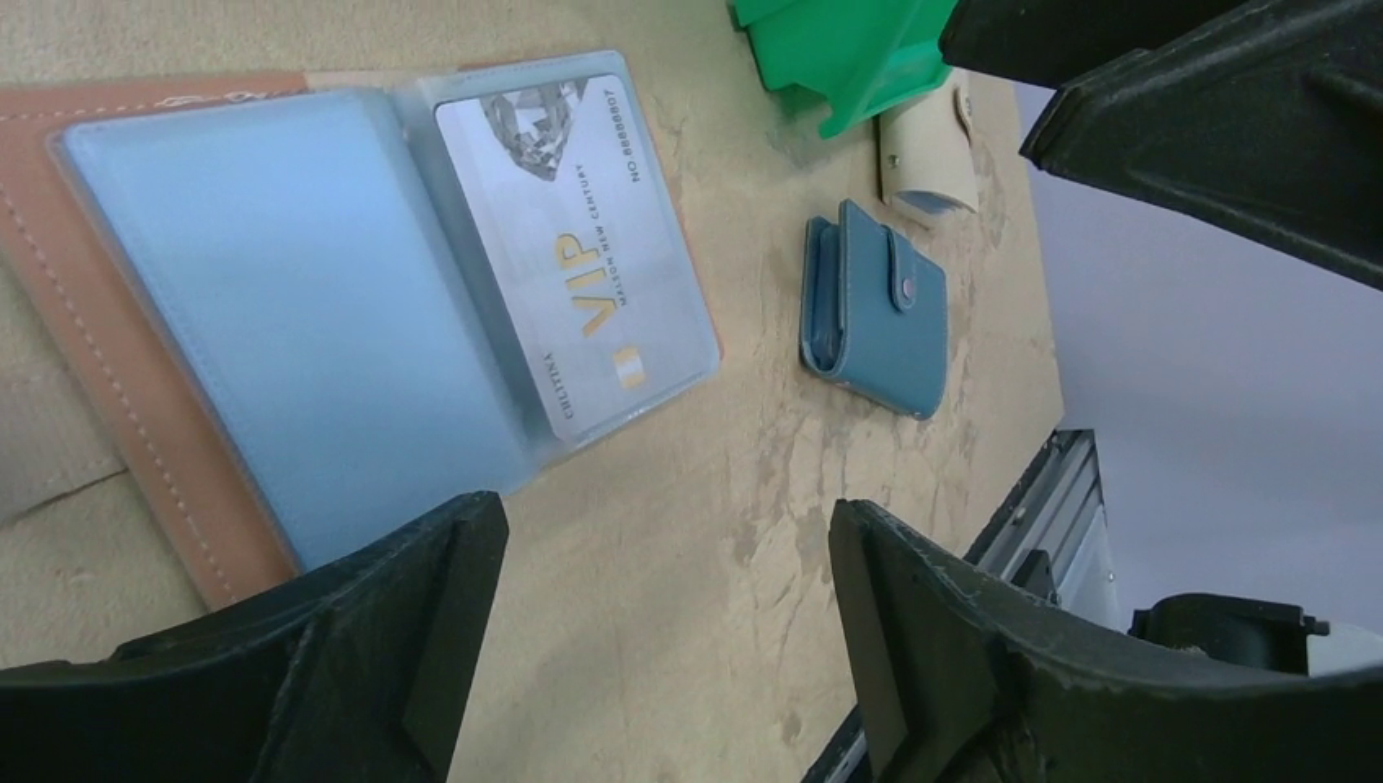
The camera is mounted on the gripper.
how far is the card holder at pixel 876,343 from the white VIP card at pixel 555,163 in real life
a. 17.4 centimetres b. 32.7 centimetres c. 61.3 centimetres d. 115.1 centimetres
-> a.
